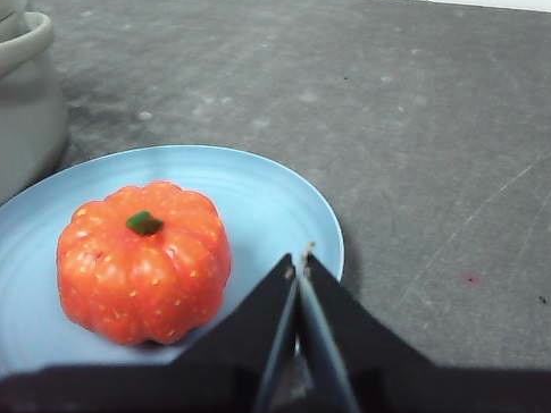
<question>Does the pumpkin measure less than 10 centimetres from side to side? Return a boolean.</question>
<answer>True</answer>
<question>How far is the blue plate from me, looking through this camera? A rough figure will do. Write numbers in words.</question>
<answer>Twenty-five centimetres.</answer>
